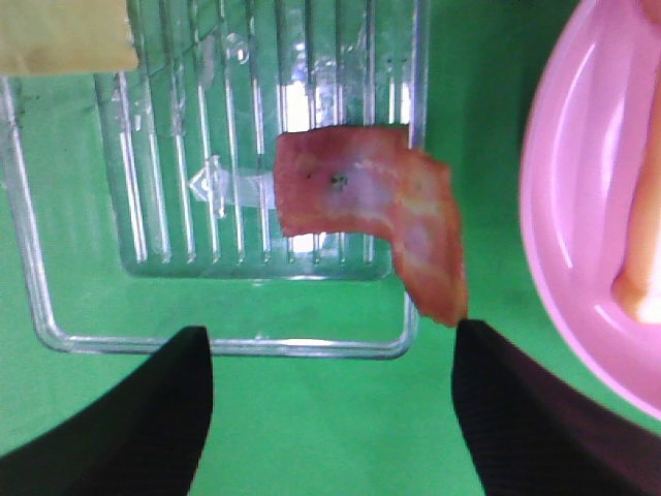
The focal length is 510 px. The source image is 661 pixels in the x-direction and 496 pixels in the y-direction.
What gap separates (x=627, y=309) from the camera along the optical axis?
19.1 cm

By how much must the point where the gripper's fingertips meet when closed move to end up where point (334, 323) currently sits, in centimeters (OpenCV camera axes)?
(0.3, 1.2, 10.4)

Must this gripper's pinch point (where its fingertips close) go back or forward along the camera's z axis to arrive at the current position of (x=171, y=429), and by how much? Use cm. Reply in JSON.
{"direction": "back", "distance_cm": 2.7}

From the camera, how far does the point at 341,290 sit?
22.0cm

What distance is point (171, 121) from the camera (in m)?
0.205

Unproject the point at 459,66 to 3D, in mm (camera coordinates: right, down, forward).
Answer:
(48, -59, 189)

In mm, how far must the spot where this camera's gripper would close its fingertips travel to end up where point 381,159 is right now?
90

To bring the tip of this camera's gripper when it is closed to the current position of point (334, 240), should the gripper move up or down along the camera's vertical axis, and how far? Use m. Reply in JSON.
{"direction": "up", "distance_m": 0.025}

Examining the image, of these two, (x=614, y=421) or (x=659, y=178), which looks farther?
(x=659, y=178)

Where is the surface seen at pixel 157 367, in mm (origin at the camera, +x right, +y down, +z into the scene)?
(-32, 26, 96)

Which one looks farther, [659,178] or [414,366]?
[414,366]

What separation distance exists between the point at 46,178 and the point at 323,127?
121 millimetres

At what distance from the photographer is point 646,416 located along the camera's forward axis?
0.222 meters

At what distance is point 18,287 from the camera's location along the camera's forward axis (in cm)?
23.6

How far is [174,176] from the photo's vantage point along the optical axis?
212mm

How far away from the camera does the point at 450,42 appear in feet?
0.613

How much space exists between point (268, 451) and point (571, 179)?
18.2 centimetres

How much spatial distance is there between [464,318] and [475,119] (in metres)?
0.097

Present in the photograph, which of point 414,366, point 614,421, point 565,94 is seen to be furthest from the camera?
point 414,366

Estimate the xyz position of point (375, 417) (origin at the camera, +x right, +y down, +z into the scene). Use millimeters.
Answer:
(22, 89, 236)

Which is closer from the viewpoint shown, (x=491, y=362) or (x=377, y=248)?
(x=491, y=362)

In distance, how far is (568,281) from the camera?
0.648ft

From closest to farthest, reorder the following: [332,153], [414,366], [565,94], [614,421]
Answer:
1. [614,421]
2. [565,94]
3. [332,153]
4. [414,366]

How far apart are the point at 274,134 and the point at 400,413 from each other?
0.137 metres

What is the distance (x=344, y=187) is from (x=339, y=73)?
0.142 feet

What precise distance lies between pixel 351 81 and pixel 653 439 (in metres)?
0.153

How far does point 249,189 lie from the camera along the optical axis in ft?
0.687
